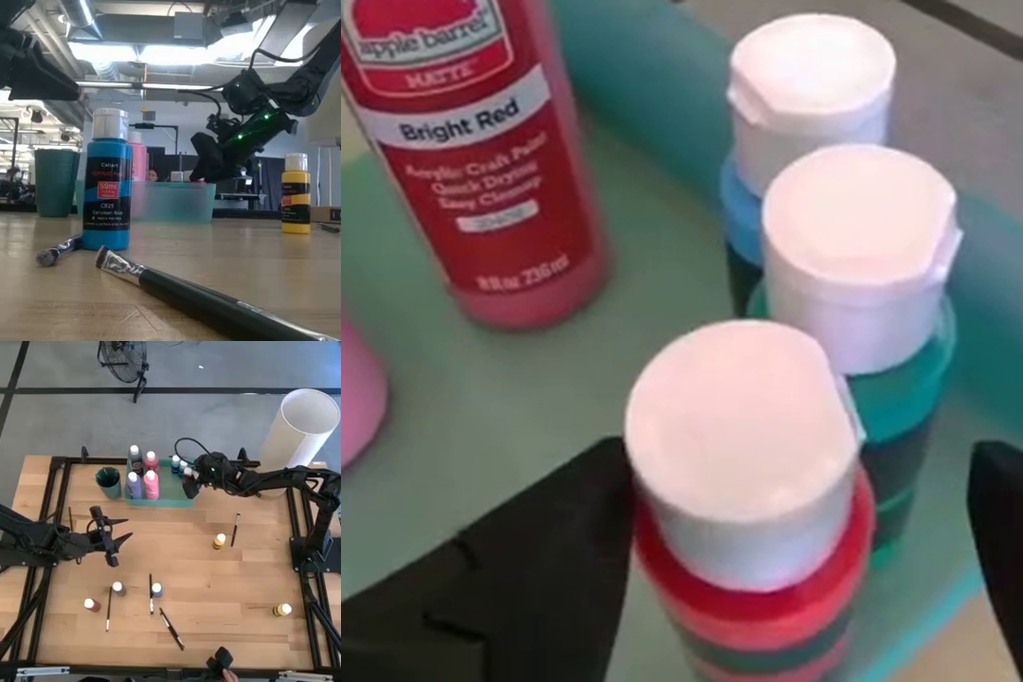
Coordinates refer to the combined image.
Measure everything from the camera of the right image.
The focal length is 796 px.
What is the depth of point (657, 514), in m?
0.092
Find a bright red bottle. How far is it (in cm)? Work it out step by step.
Position in the image: (434, 101)
Opposite edges: (364, 134), (553, 31)
Size in the image = sqrt((553 - 364)^2 + (134 - 31)^2) = 215 px
Physical size ≈ 4.6 cm
Depth = focal length * physical size / size in the image = 796 * 4.6 / 215 = 17.0 cm
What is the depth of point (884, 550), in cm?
17.3
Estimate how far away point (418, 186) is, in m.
0.179
